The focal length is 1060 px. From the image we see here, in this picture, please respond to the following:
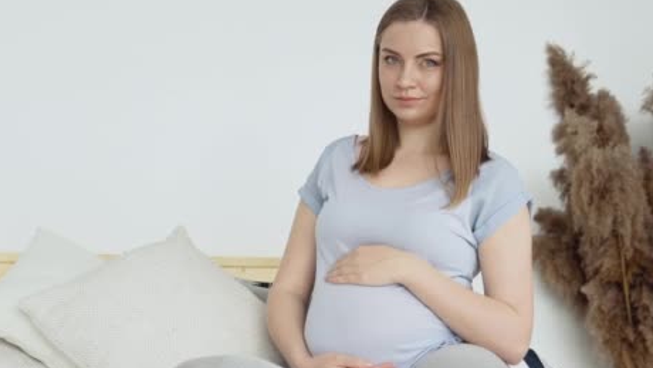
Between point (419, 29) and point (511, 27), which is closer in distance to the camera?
point (419, 29)

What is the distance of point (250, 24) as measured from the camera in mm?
3014

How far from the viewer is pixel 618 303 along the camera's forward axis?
129 inches

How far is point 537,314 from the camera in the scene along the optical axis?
11.2 ft

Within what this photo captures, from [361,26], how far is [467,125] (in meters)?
1.37

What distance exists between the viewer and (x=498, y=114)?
341 cm

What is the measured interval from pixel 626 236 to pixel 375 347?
170 centimetres

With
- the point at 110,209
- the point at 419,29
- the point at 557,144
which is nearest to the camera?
the point at 419,29

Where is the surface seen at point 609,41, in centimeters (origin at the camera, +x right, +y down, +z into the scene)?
(97, -48, 360)

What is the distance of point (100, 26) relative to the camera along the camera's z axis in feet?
9.22

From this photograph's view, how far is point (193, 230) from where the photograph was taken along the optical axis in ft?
9.46

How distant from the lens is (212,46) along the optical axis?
9.67 feet

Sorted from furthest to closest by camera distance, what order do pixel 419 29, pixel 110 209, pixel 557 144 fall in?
1. pixel 557 144
2. pixel 110 209
3. pixel 419 29

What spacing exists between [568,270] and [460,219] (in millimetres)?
1661

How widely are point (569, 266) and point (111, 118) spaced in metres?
1.52

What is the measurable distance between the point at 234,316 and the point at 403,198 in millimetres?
443

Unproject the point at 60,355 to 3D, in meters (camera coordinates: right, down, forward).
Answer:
(-0.51, 0.33, 2.03)

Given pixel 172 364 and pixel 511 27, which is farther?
pixel 511 27

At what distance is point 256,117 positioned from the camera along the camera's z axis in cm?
298

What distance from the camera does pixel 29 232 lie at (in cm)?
270

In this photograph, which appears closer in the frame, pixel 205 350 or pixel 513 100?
pixel 205 350

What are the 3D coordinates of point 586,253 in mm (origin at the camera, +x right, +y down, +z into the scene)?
(813, 217, 3289)

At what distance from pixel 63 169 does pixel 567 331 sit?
1723 mm
